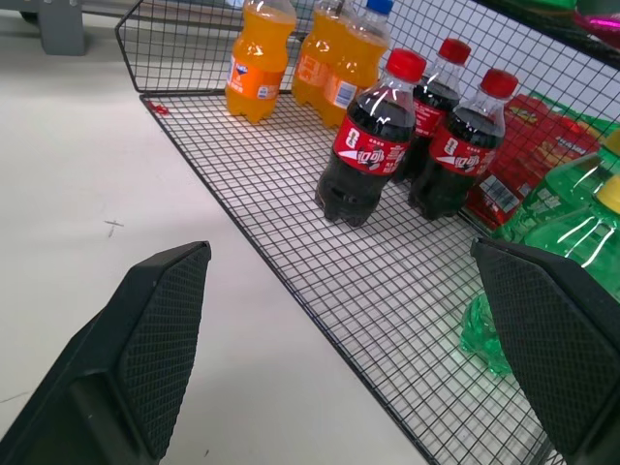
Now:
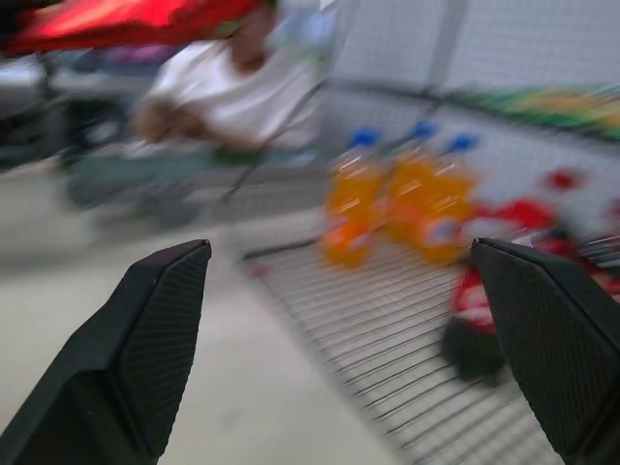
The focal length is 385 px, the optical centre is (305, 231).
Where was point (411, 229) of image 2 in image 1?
[320, 90]
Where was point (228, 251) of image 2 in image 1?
[126, 87]
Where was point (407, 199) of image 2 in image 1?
[320, 58]
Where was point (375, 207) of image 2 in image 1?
[283, 57]
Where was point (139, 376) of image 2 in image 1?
on the gripper
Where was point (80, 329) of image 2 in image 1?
on the gripper
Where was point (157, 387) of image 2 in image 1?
on the gripper
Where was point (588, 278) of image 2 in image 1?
on the gripper
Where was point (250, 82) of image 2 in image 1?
out of view
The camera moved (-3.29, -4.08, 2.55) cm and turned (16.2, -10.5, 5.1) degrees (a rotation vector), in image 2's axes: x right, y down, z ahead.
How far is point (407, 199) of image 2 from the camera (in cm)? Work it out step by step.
Match in image 1: (320, 58)
Lens distortion: small
Corrected for the turn = (320, 58) rotated by (-16.2, 10.5, -5.1) degrees = (378, 171)
Parallax in x = 378 − 407 = -29 px
Pixels from centre = 378 − 305 = 73 px
Depth = (focal length × move right − pixels from centre × move ahead) ÷ parallax = (385 × (-3.29) − 73 × 2.55) ÷ (-29) = (-1266.65 − 186.15) ÷ (-29) = -1452.8 ÷ (-29) = 50.1 cm
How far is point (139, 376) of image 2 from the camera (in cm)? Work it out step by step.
Match in image 1: it moves with the camera, so can't triangulate
Depth ≈ 6.3 cm
